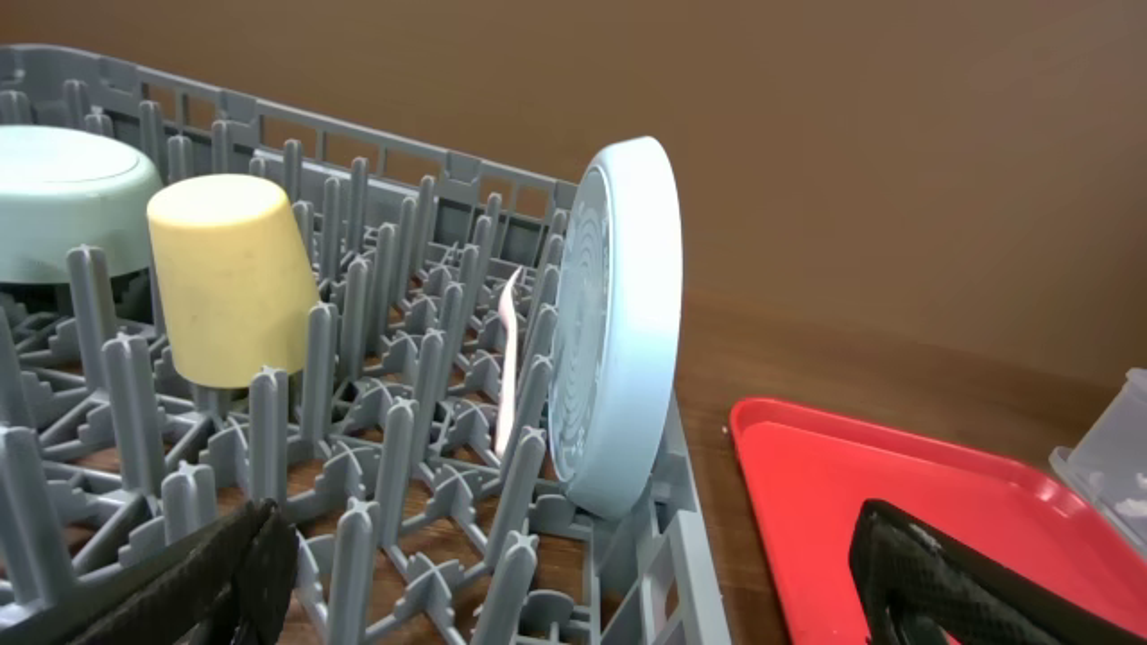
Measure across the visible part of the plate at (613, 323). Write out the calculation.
Physical size ≈ 15.6 cm
Opposite edges: (602, 518), (631, 139)
Apparent size = sqrt((631 - 602)^2 + (518 - 139)^2) = 380 px
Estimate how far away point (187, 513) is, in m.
0.18
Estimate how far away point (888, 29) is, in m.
0.52
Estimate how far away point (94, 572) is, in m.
0.22
